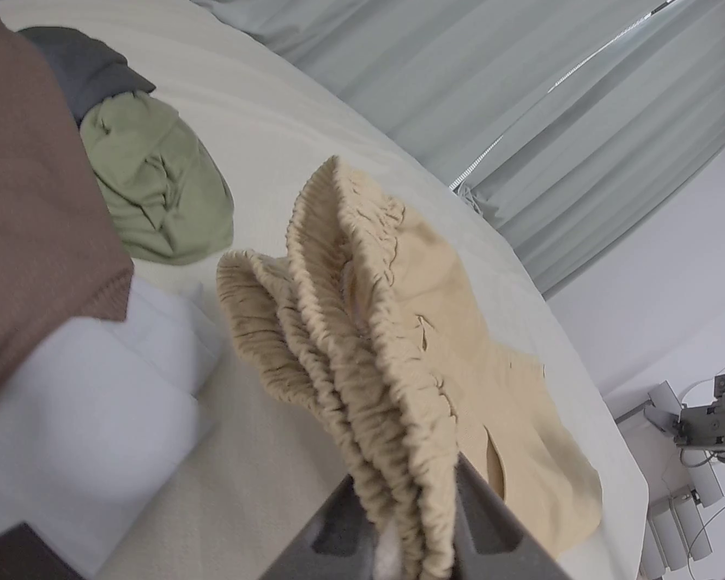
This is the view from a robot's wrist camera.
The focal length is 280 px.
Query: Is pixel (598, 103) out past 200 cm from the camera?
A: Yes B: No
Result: B
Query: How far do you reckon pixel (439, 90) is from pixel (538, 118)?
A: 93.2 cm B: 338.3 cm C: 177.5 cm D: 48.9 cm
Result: D
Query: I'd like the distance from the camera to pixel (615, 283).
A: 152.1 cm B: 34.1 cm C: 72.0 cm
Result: A
